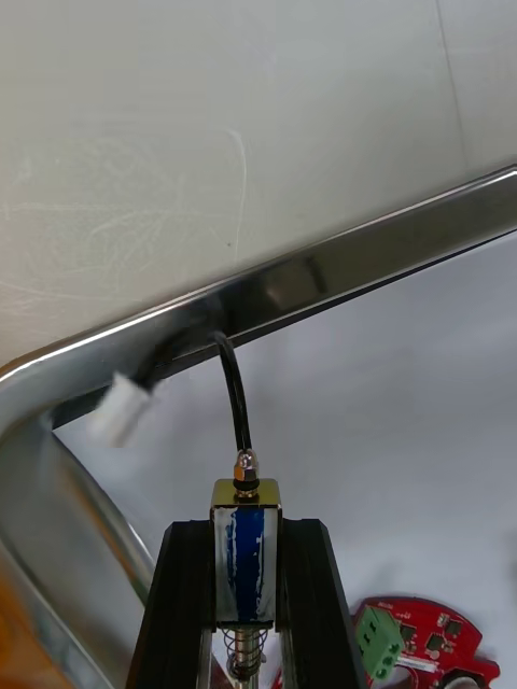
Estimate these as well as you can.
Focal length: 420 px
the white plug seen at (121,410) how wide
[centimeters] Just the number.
1.2
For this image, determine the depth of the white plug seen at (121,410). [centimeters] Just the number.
12.2
